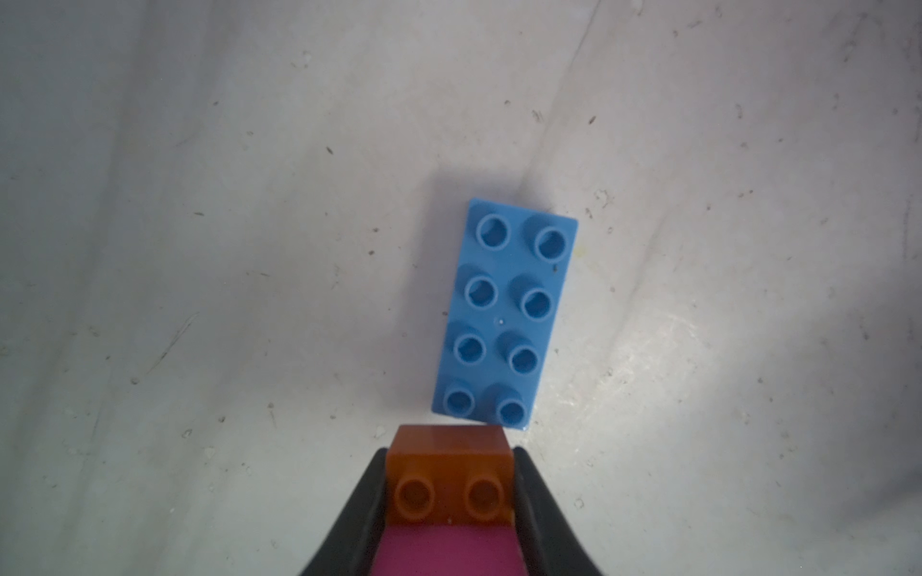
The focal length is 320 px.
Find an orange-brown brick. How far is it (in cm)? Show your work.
Location: (449, 466)
Opposite edges: (386, 474), (513, 475)
Span in the image = sqrt((513 - 386)^2 + (475 - 474)^2) = 127 px
Actual span ≈ 3.1 cm
Depth = focal length * actual span / span in the image = 320 * 3.1 / 127 = 7.8 cm
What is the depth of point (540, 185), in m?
0.11
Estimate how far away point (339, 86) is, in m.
0.10
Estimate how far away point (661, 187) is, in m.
0.11
